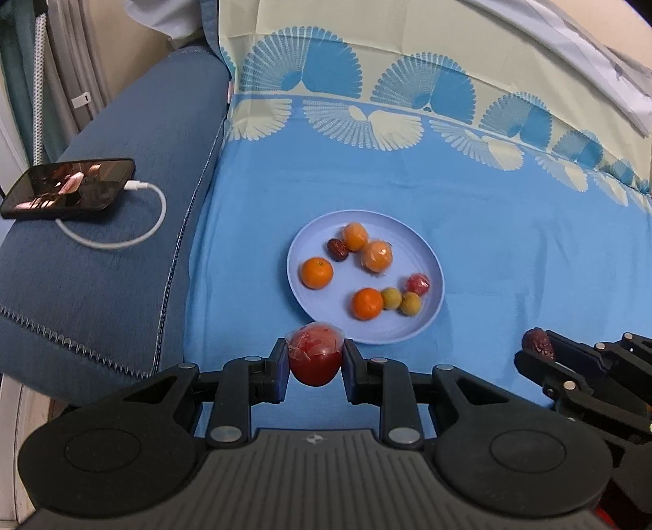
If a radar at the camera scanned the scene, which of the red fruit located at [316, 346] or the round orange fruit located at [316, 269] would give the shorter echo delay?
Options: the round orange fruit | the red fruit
the red fruit
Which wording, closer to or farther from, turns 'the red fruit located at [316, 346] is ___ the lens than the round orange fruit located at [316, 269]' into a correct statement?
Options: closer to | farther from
closer to
